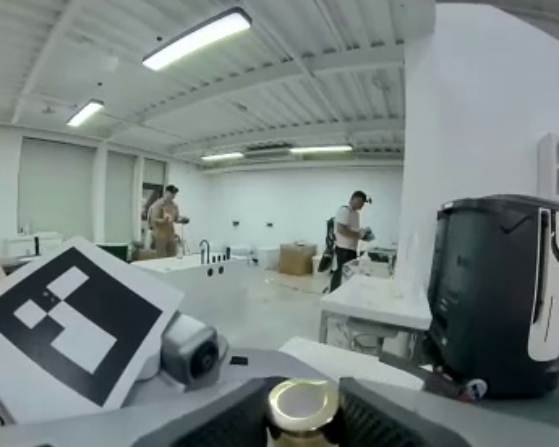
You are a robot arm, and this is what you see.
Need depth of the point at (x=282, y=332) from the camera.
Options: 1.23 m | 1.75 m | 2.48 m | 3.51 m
2.48 m
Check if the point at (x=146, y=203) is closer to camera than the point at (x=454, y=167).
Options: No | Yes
No
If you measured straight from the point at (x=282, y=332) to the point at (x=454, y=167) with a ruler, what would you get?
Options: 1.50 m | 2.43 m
2.43 m
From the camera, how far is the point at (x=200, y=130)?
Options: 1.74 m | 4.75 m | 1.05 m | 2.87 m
4.75 m
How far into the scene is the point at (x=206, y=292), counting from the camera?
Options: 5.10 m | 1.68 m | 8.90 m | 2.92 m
2.92 m
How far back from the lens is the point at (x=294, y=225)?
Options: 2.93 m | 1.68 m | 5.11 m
5.11 m
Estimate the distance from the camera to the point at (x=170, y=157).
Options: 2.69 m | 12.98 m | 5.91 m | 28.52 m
5.91 m
